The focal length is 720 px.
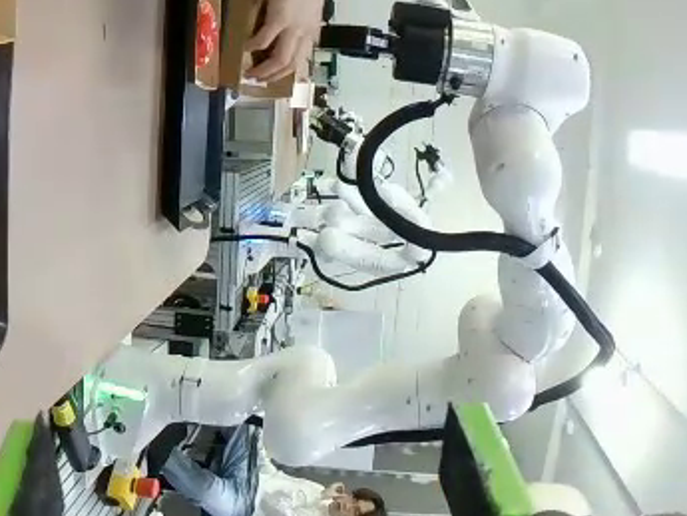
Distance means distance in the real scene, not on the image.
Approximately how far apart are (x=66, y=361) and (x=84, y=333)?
0.052 metres

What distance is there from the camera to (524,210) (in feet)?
2.672

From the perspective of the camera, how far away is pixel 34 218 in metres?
0.554

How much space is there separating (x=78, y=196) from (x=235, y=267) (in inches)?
81.28

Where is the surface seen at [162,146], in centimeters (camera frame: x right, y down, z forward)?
(-23.5, -14.5, 91.2)

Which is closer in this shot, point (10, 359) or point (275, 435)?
point (10, 359)

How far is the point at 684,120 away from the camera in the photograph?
10.455ft

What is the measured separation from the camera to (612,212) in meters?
3.988

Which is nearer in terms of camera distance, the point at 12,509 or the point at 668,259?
the point at 12,509

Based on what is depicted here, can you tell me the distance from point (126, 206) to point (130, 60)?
16.5 cm

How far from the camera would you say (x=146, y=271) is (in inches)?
35.06

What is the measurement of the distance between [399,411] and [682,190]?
2.650 metres

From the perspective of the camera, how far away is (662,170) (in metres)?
3.394

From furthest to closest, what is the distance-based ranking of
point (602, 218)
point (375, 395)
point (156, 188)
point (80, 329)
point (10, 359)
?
point (602, 218) → point (375, 395) → point (156, 188) → point (80, 329) → point (10, 359)

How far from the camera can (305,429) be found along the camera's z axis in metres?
1.111

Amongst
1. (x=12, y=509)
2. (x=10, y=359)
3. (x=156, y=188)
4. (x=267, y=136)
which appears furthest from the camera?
(x=267, y=136)

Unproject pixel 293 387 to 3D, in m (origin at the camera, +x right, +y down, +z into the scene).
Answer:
(-0.077, 0.209, 1.147)

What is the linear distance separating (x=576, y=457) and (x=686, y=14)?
8.306 ft

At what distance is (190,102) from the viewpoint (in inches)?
39.16

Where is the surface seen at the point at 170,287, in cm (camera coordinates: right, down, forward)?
(-24.7, 4.5, 101.5)

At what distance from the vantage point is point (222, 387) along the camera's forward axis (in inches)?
45.71

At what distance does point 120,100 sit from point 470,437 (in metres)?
0.691

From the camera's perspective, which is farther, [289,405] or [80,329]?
[289,405]
